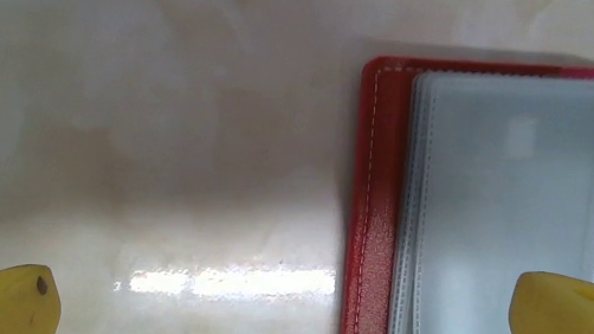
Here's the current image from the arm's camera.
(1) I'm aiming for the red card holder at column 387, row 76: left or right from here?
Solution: right
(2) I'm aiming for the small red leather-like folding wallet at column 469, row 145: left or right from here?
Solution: right
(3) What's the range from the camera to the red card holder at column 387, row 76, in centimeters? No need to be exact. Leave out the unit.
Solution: 13
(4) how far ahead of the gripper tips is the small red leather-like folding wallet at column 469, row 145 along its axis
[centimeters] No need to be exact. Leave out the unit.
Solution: 4
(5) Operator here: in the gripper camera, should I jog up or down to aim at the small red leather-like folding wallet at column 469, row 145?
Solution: up
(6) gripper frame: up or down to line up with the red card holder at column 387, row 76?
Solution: up
